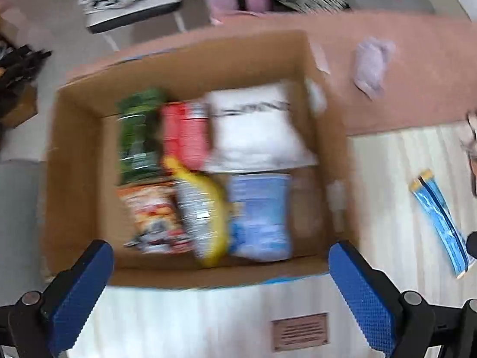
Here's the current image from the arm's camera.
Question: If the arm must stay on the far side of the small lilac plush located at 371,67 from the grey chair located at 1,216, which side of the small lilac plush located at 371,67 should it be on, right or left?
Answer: right

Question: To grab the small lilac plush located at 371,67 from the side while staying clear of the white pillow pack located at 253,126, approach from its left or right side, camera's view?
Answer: right

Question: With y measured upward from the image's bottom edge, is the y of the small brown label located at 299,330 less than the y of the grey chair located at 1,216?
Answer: yes

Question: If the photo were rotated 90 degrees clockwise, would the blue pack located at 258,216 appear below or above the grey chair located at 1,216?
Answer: below

